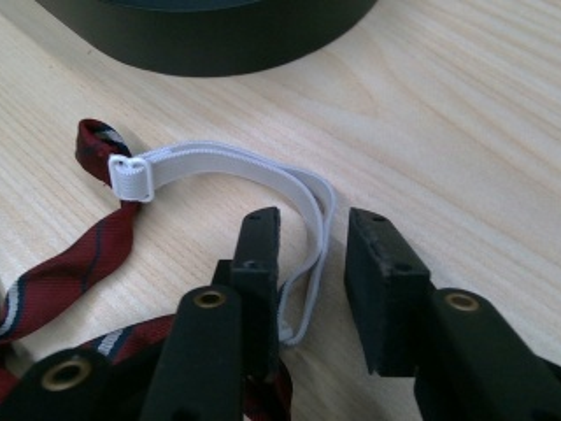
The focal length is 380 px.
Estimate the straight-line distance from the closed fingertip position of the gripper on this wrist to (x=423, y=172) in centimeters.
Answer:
4.3

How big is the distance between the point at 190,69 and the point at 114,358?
96 mm

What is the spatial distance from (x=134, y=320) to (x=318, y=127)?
0.083 m

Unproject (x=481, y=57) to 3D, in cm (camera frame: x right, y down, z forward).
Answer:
(7.1, -5.4, 13.5)

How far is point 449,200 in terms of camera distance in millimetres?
117

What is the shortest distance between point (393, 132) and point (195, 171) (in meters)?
0.065

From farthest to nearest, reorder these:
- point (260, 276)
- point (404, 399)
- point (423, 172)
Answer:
point (423, 172), point (404, 399), point (260, 276)

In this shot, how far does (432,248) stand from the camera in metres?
0.112

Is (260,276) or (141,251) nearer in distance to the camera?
(260,276)

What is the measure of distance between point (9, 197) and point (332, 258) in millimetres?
107

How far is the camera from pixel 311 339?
10.6cm

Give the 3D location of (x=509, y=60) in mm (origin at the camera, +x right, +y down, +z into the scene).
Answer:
(80, -53, 134)

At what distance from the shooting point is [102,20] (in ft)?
0.397

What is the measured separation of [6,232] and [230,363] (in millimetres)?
105

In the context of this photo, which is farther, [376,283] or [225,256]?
[225,256]

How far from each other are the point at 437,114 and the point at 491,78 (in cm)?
2.5

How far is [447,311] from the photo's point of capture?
2.51 inches

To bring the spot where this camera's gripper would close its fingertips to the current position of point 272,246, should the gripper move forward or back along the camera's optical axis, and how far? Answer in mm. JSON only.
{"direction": "back", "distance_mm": 36}

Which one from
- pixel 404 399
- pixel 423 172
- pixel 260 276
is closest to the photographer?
pixel 260 276

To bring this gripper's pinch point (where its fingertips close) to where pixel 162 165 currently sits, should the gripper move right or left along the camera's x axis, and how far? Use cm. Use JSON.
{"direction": "left", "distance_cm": 4.2}

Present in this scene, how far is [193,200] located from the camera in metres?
0.120

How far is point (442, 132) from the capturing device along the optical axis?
0.125 meters

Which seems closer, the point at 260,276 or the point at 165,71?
the point at 260,276

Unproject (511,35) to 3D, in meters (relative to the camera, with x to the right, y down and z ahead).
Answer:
(0.083, -0.063, 0.138)

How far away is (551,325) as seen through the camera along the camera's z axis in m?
0.104

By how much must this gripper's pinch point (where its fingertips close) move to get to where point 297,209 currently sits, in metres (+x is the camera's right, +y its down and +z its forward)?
(-0.002, -0.007, 0.006)

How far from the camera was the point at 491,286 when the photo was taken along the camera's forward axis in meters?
0.108
